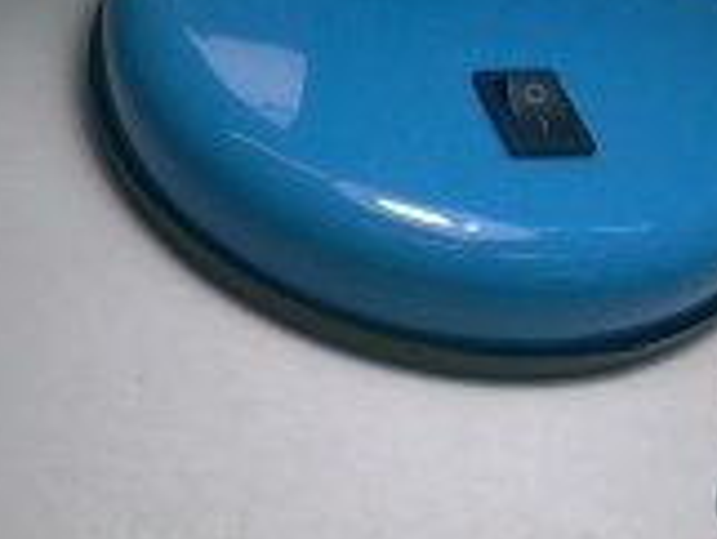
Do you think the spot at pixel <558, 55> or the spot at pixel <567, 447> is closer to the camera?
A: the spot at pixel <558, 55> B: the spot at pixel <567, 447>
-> B: the spot at pixel <567, 447>
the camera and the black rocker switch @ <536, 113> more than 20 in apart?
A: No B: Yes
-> A: No
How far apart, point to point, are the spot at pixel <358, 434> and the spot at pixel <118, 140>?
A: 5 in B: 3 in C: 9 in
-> B: 3 in
